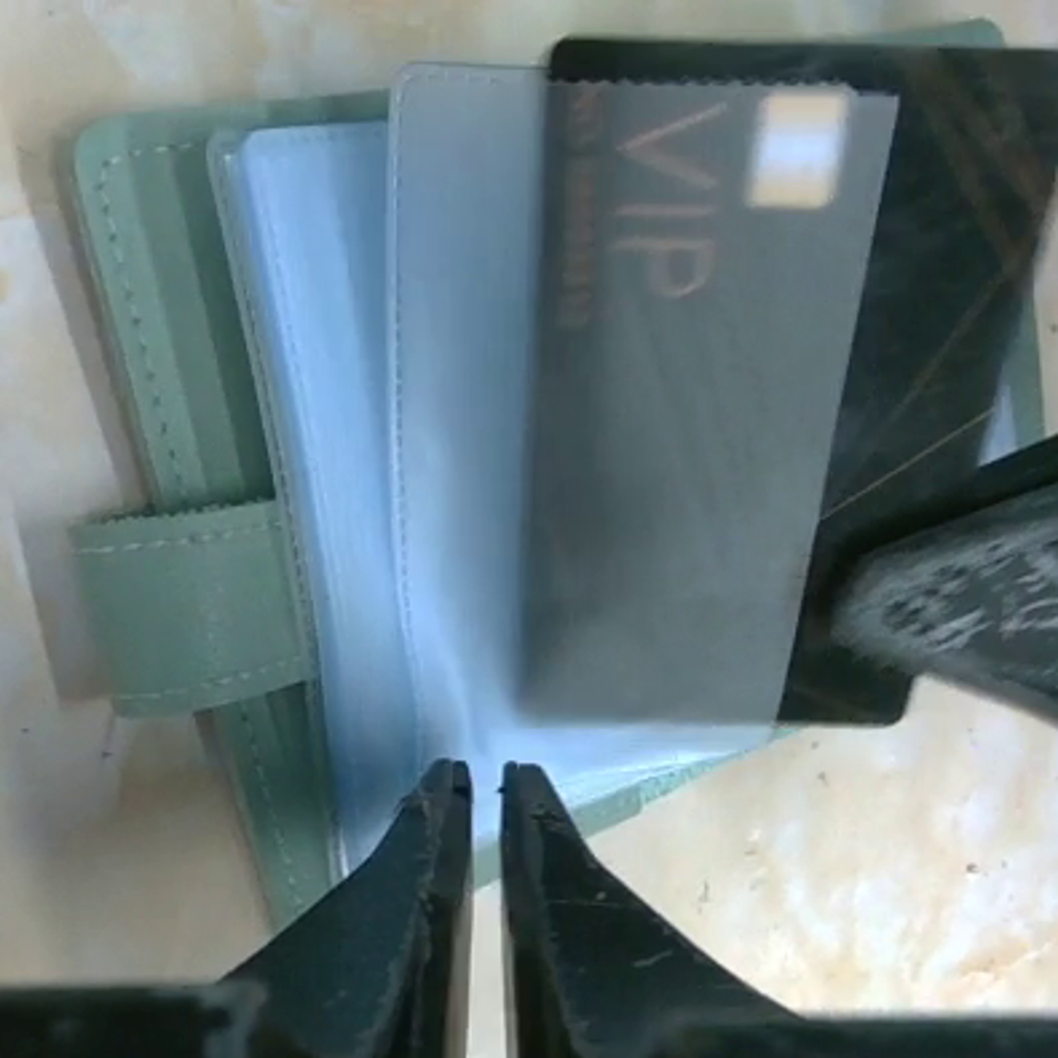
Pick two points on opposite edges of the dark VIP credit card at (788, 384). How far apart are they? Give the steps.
True size: about 5.2 cm
Edge pixels: (539, 373), (993, 394)
Apparent size = sqrt((993 - 539)^2 + (394 - 373)^2) = 454 px
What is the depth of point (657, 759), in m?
0.171
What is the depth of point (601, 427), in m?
0.132
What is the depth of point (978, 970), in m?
0.230
